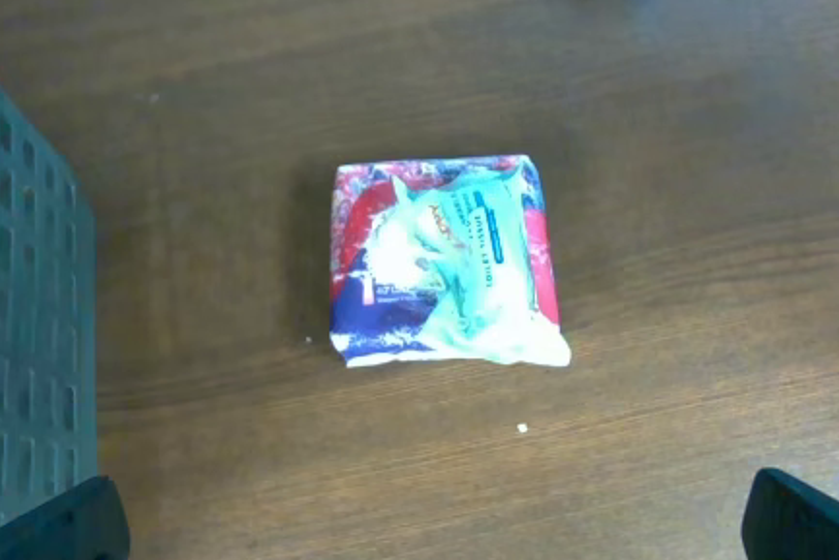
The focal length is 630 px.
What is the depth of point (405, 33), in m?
0.500
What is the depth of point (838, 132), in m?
0.447
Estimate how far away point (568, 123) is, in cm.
46.3
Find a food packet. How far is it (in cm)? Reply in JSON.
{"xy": [440, 239], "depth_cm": 35.3}
